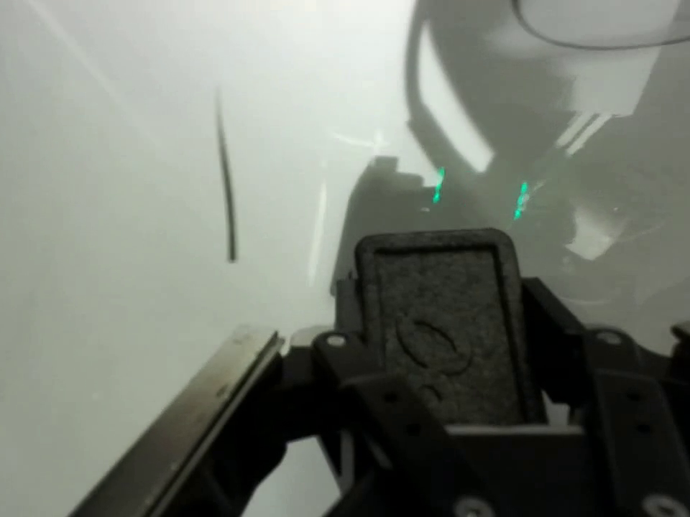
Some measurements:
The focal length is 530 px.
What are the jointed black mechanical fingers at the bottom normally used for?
Gripping and holding things
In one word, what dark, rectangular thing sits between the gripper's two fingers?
Block
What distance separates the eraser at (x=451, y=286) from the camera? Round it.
~15 cm.
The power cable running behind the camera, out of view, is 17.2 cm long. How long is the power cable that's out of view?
17.2 cm
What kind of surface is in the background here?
A shiny, whitish surface
